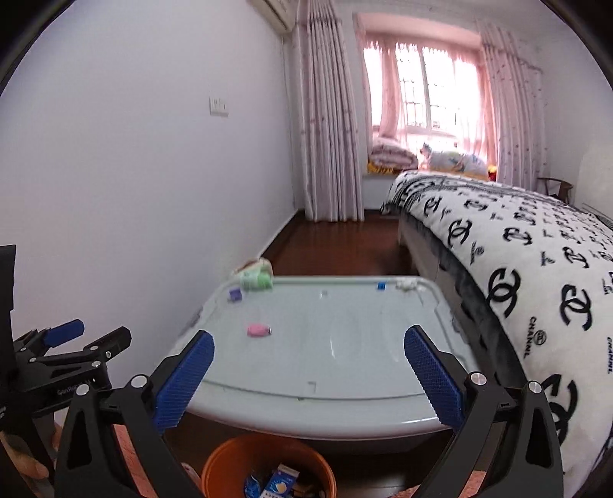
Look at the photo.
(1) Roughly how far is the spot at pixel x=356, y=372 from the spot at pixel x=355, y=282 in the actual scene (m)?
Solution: 0.303 meters
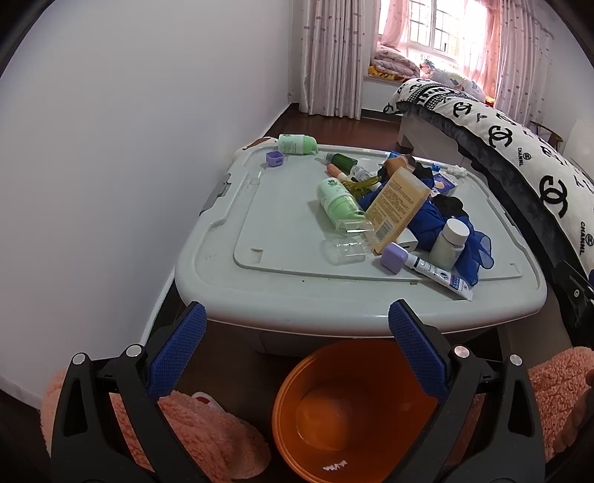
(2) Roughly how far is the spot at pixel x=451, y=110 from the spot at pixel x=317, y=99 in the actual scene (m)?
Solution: 1.482 meters
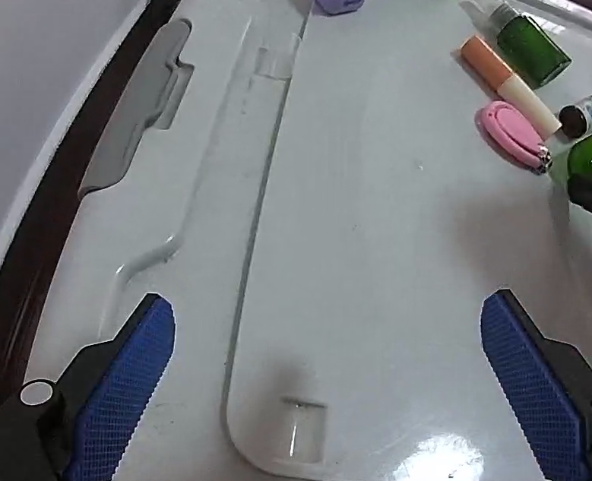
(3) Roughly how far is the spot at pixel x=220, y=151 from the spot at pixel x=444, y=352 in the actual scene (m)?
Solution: 0.140 meters
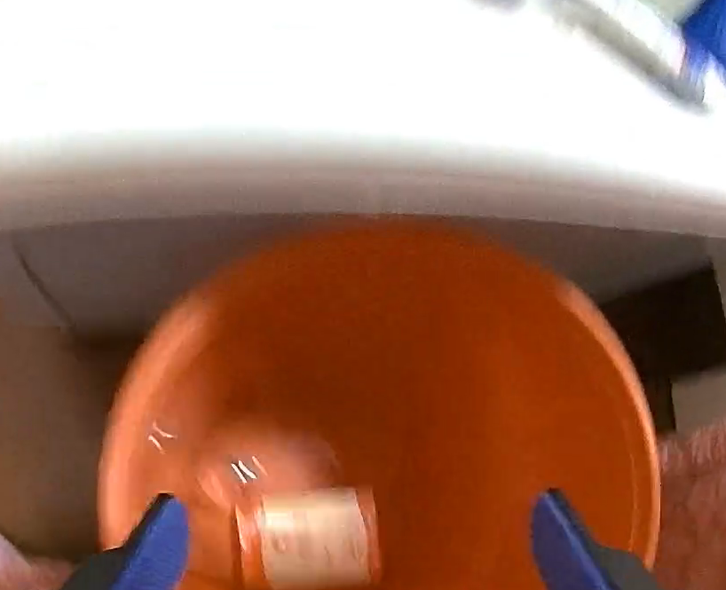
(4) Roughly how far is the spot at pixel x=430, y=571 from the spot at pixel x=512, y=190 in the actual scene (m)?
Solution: 0.288 meters
